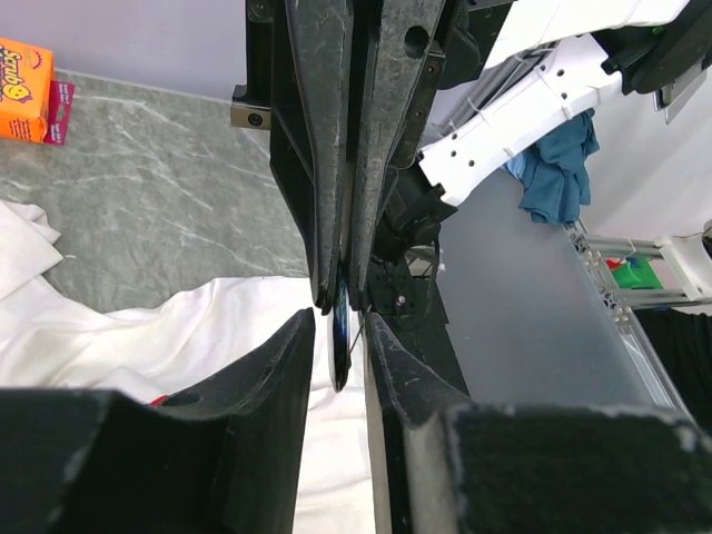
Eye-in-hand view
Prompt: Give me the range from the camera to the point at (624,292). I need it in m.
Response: 0.818

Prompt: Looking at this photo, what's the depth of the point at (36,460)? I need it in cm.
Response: 3.1

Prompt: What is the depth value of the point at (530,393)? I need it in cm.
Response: 59.0

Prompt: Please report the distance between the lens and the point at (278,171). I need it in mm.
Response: 167

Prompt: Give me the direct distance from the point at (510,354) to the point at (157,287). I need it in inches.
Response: 18.2

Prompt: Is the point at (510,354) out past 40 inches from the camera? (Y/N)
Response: N.

